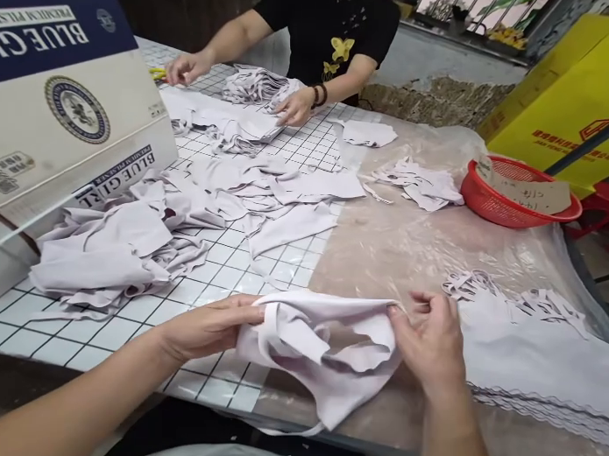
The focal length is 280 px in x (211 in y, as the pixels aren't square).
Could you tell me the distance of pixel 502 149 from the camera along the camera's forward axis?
1497 millimetres

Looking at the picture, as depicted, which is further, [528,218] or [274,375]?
[528,218]

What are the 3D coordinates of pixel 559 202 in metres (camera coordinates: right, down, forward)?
(0.690, -0.090, 0.714)

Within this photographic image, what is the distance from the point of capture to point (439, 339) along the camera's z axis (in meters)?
0.26

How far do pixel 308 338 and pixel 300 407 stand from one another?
172 millimetres

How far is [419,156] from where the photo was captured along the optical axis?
2.865 ft

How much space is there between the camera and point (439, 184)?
2.368ft

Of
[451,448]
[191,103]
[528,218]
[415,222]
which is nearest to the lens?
[451,448]

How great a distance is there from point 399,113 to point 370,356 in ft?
6.75

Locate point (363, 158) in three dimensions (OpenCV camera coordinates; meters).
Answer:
(0.168, -0.255, 0.798)

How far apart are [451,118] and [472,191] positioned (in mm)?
1493

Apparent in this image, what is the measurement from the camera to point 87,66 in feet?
1.50

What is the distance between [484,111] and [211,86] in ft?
5.42

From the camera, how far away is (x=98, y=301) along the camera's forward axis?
0.36m

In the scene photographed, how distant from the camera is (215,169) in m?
0.60

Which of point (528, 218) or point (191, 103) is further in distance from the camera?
point (191, 103)

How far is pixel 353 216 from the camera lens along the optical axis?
588 millimetres

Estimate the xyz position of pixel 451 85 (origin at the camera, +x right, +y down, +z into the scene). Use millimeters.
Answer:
(880, -1105, 1710)

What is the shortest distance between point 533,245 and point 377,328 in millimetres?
640

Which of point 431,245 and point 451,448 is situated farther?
point 431,245

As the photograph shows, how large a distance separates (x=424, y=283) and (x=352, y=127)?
2.336 feet

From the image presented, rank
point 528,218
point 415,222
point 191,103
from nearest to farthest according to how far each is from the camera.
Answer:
1. point 415,222
2. point 528,218
3. point 191,103

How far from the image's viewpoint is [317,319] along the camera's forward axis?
28.7 centimetres
